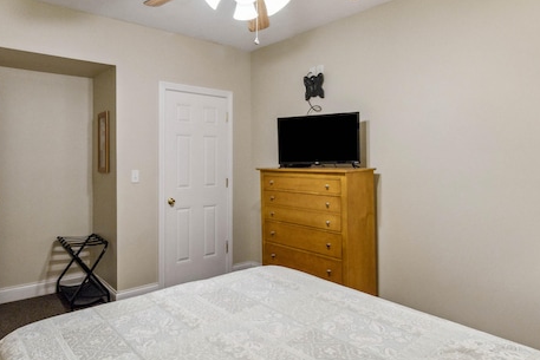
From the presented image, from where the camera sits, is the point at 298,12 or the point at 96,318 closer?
the point at 96,318

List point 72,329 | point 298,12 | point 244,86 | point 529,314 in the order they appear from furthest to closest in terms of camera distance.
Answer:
point 244,86
point 298,12
point 529,314
point 72,329

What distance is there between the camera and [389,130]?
3074 mm

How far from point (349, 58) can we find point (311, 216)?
4.76 ft

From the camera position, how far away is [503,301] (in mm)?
2528

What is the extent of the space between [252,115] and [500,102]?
244cm

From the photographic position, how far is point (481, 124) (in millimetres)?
2591

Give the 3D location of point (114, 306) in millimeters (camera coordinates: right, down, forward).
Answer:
(-693, 559, 1538)

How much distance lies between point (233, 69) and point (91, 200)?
7.00 feet

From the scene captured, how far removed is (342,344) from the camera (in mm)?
1314

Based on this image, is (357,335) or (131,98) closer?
(357,335)

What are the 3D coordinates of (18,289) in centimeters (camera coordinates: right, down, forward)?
(-240, 105, 321)

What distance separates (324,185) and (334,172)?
15cm

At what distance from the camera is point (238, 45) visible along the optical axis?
3968mm

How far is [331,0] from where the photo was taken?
2.91m

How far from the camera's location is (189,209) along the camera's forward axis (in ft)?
12.4

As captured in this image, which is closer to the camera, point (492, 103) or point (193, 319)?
point (193, 319)

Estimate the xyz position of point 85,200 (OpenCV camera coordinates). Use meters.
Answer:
(-1.96, 0.21, 3.65)

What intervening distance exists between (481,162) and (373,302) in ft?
4.78

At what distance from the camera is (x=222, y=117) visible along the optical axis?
3999 mm

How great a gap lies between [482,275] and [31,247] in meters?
3.81

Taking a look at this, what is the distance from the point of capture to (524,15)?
7.89 ft

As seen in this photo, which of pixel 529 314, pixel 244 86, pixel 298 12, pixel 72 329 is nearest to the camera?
pixel 72 329
